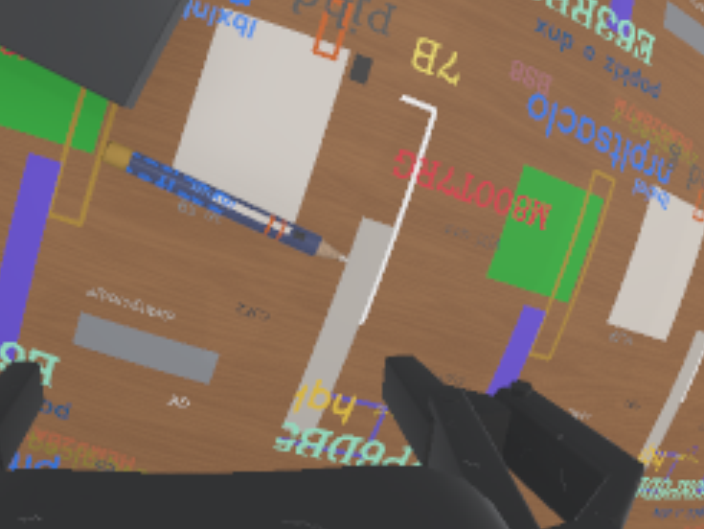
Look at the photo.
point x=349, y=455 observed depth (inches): 11.8
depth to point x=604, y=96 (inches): 11.3
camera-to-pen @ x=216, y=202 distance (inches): 9.4
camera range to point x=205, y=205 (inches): 9.4
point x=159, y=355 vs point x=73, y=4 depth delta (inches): 3.0
